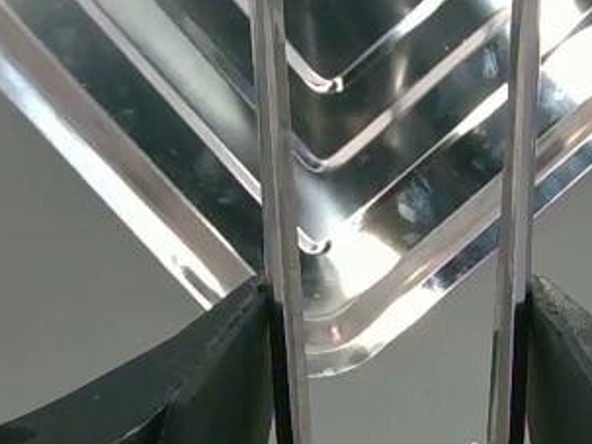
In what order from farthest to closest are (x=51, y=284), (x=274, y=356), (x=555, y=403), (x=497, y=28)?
(x=51, y=284) > (x=497, y=28) > (x=274, y=356) > (x=555, y=403)

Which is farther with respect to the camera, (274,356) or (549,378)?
(274,356)

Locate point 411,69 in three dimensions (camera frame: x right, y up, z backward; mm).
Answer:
(44, 58, -287)

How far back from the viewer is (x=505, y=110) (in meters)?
0.287

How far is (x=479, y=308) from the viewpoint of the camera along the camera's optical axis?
301 mm

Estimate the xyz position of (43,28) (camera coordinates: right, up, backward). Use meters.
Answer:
(-0.092, 0.071, -0.290)

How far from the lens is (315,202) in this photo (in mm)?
297

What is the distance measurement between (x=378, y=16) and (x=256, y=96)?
5.5 cm

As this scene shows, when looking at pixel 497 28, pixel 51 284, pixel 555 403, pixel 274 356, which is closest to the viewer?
pixel 555 403

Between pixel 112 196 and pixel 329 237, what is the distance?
8.2cm

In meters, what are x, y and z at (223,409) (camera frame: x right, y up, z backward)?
(-0.010, -0.025, -0.107)

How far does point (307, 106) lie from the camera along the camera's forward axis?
29.1cm

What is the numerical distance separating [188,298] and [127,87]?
0.084 meters

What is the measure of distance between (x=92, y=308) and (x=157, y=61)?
9.8 centimetres

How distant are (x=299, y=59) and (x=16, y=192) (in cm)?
11.8

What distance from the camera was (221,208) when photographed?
29.9 cm

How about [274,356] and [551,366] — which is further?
[274,356]

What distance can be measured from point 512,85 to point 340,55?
2.64 inches

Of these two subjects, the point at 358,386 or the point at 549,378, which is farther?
the point at 358,386

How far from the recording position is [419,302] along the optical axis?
293 millimetres

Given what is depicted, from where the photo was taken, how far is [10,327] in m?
0.311

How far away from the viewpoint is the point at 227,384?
4.24 inches

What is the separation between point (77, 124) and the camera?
292 mm
